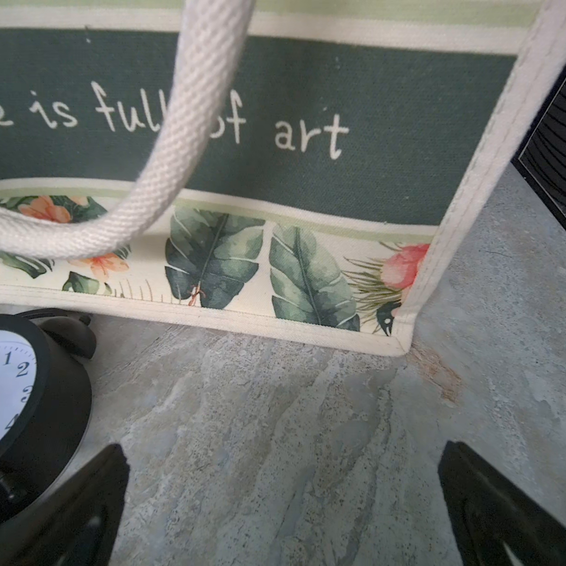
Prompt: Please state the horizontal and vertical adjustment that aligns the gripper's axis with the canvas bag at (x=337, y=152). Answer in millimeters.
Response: The gripper should go 21 millimeters to the right and 74 millimeters up.

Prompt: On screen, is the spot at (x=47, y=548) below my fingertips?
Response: Yes.

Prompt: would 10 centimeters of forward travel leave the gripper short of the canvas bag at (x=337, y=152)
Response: No

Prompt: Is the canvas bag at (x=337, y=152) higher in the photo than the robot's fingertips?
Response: Yes.

